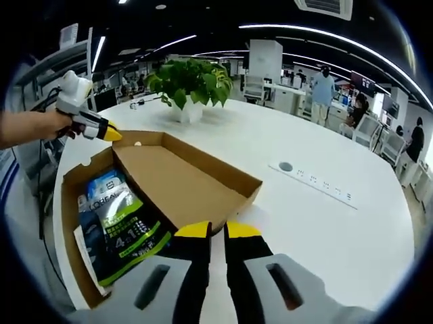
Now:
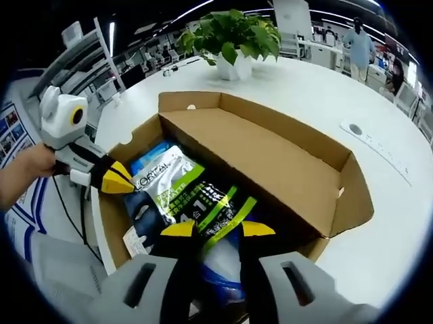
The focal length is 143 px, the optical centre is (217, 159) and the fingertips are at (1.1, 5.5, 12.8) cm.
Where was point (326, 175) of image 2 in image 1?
[229, 201]
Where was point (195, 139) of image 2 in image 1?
[132, 176]
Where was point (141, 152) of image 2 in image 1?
[96, 175]
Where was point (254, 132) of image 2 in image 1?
[181, 168]
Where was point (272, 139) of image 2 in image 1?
[193, 174]
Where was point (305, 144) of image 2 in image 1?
[221, 178]
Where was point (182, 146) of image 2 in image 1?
[126, 178]
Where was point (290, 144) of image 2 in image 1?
[209, 177]
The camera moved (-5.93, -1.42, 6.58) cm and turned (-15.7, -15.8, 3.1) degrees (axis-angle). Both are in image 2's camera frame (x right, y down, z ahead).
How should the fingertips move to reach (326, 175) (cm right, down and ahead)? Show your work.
Match in image 1: (229, 201)
Lens distortion: too large to triangulate
Depth ≈ 14.4 cm
Right of the camera ≈ 14.1 cm
Down from the camera ≈ 2.1 cm
Offset = (right, down, depth) − fingertips = (14.1, 2.1, 14.4) − (1.1, 5.5, 12.8) = (13.0, -3.4, 1.6) cm
Between the fingers? no
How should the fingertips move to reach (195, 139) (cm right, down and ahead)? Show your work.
Match in image 1: (132, 176)
Lens distortion: too large to triangulate
Depth ≈ 15.9 cm
Right of the camera = (x − centre x) × depth / focal length = (195 − 217) × 15.9 / 143 = -2.4 cm
Down from the camera = (y − centre y) × depth / focal length = (139 − 159) × 15.9 / 143 = -2.2 cm
Offset = (right, down, depth) − fingertips = (-2.4, -2.2, 15.9) − (1.1, 5.5, 12.8) = (-3.5, -7.7, 3.1) cm
Between the fingers? no
